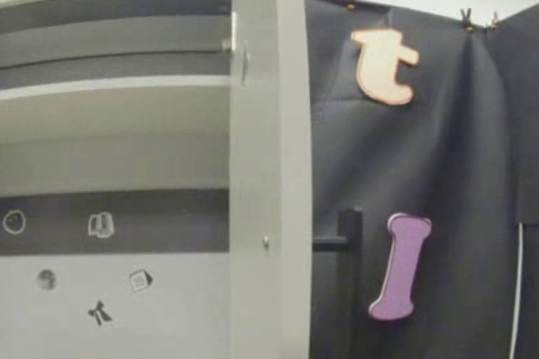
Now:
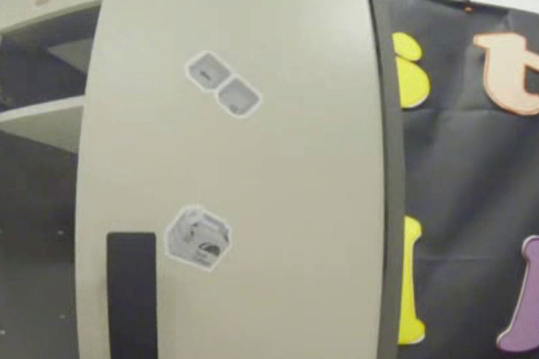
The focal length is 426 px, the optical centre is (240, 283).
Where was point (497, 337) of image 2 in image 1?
[368, 306]
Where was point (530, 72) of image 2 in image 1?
[402, 65]
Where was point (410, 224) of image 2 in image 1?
hidden
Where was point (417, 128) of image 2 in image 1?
hidden
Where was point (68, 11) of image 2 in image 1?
out of view
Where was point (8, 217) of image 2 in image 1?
out of view
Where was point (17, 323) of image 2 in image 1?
out of view
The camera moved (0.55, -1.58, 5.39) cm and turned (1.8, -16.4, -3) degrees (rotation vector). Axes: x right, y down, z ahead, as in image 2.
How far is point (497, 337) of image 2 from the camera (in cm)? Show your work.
In image 1: (368, 306)
Lens distortion: too large to triangulate
Depth ≈ 85.0 cm
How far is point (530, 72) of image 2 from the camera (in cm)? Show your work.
In image 1: (402, 65)
Lens distortion: too large to triangulate
Depth ≈ 76.4 cm
